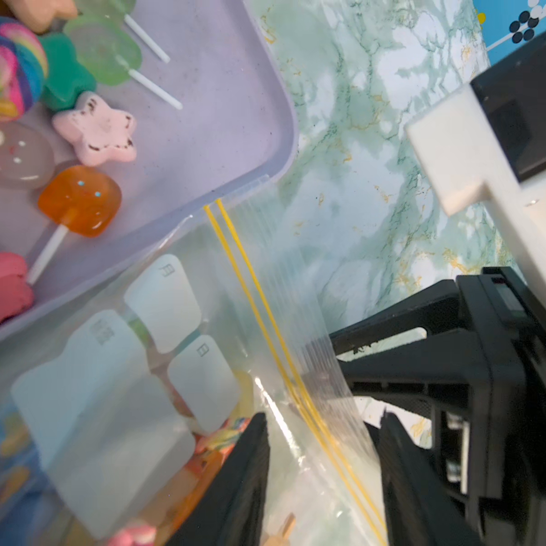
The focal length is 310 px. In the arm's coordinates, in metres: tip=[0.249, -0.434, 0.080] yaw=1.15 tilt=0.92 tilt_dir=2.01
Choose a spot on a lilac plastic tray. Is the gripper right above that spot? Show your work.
Lilac plastic tray: pixel (211, 146)
Where the gripper would land: (319, 429)
Offset right in the image ≈ -0.018 m
Offset up in the image ≈ 0.106 m
Image right, in the arm's axes = (cos(yaw), sin(yaw)) = (cos(1.15), sin(1.15)) = (0.408, 0.913)
Image up, in the arm's axes = (-sin(yaw), cos(yaw)) = (-0.913, 0.408)
Move = offset right × image right + offset up × image up = -0.018 × (0.408, 0.913) + 0.106 × (-0.913, 0.408) = (-0.104, 0.027) m
Goal = tip + move = (0.249, -0.434) + (-0.104, 0.027) = (0.145, -0.407) m
Distance to move = √((-0.104)² + 0.027²) = 0.107 m
Lined up (within 0.02 m)? 0.107 ≥ 0.02, so no
